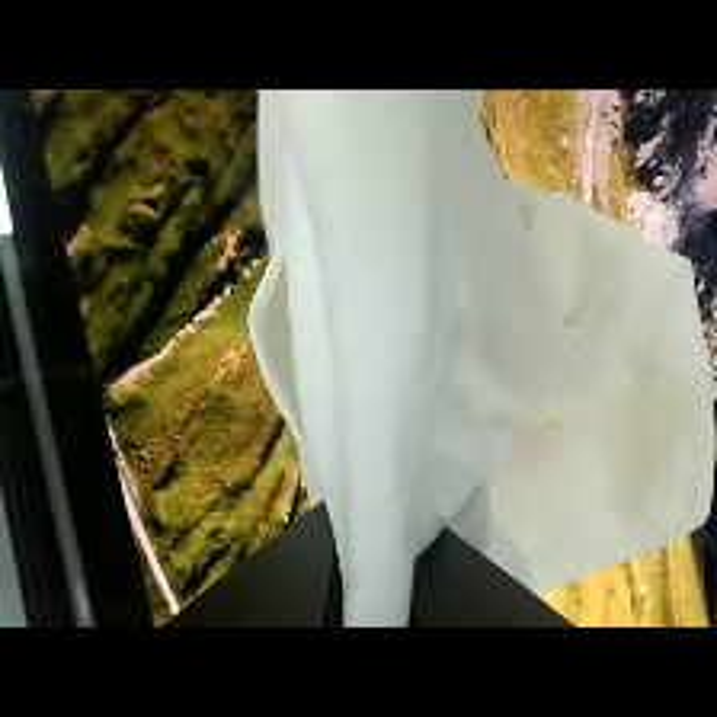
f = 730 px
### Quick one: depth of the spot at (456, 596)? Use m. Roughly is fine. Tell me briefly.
Looks like 0.12 m.

